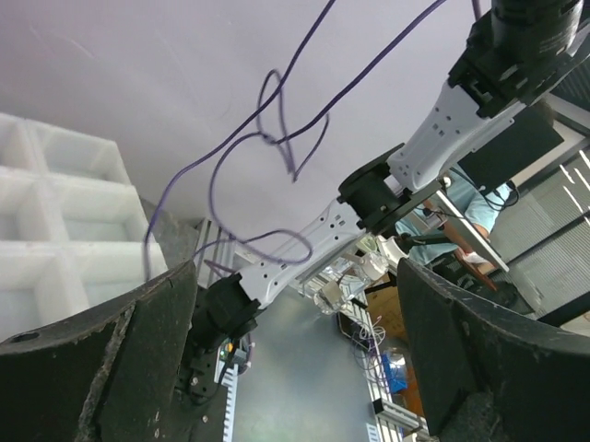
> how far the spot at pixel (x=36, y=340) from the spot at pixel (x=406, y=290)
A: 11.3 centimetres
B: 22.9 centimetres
A
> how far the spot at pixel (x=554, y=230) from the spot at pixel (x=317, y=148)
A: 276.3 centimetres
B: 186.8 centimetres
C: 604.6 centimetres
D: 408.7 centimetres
D
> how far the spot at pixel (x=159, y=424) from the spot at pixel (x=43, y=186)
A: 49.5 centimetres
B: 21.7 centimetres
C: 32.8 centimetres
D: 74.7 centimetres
A
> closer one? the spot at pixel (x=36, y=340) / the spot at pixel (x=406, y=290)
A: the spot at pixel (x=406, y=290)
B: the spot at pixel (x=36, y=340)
B
